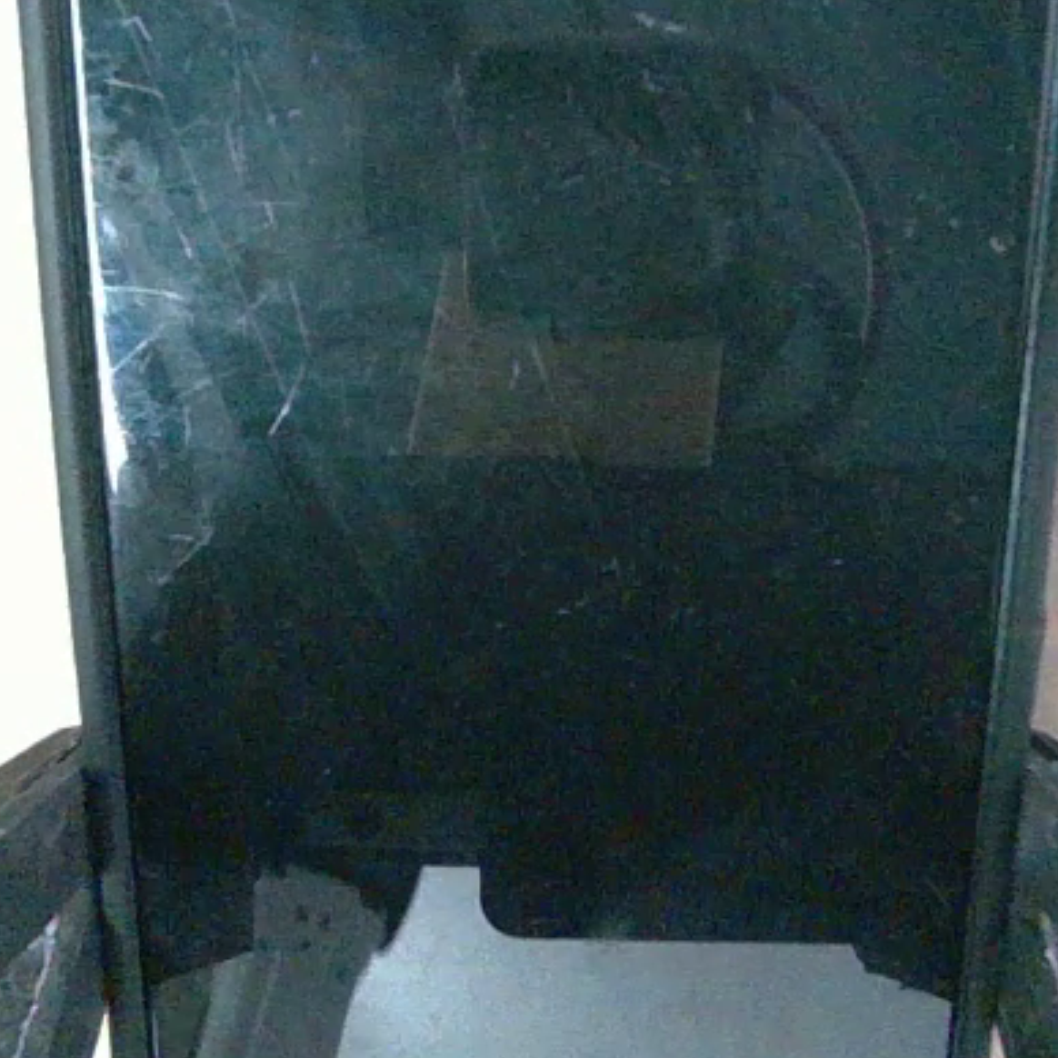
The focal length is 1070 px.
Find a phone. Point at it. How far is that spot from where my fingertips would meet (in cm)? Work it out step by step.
Where the fingertips would meet: at (552, 796), depth ≈ 9.5 cm
Phone: at (560, 154), depth ≈ 7.0 cm
Forward = object depth - fingertip depth = 7.0 - 9.5 = -2.5 cm
Right of the fingertips ≈ 0.0 cm
Down from the fingertips ≈ -5.1 cm
Straight-line distance = √(forward² + right² + down²) = √((-2.5)² + 0.0² + (-5.1)²) = 5.7 cm
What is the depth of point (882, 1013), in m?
0.08
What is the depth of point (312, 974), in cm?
8.3
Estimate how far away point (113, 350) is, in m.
0.07
